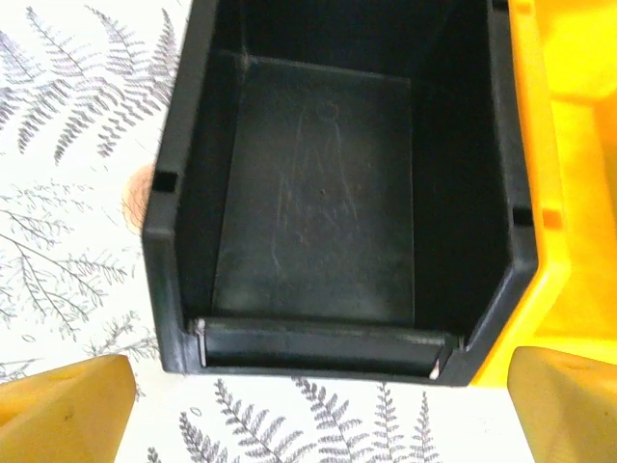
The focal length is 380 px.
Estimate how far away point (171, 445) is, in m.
0.158
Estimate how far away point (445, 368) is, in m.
0.142
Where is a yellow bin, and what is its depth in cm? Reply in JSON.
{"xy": [564, 39], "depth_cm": 19.9}
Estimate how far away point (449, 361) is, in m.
0.140
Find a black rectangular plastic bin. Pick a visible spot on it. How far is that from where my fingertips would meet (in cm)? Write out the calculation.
Where the fingertips would meet: pixel (319, 369), depth ≈ 9.4 cm
Black rectangular plastic bin: pixel (339, 226), depth ≈ 19.2 cm
Ahead = object depth - fingertip depth = 19.2 - 9.4 = 9.8 cm
Right of the fingertips ≈ 1.2 cm
Down from the fingertips ≈ -3.7 cm
Total distance = √(ahead² + right² + down²) = √(9.8² + 1.2² + (-3.7)²) = 10.5 cm
